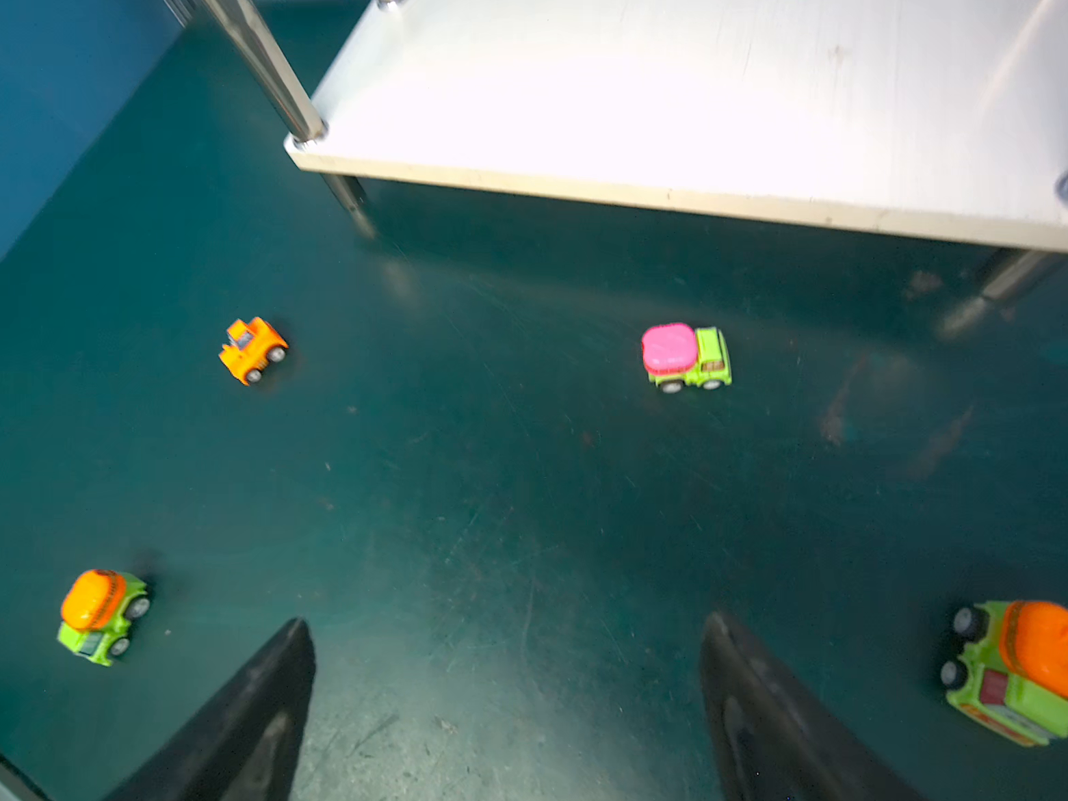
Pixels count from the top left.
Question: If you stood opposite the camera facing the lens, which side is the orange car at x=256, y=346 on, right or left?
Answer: Right.

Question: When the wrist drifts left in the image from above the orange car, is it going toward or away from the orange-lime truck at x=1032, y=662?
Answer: Away from.

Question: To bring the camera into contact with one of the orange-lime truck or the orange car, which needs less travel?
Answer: The orange-lime truck.

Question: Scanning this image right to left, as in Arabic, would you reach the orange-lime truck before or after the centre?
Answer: Before.

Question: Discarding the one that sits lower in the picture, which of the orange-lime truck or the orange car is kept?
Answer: The orange car.

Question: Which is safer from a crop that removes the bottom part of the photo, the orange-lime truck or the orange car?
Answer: The orange car.

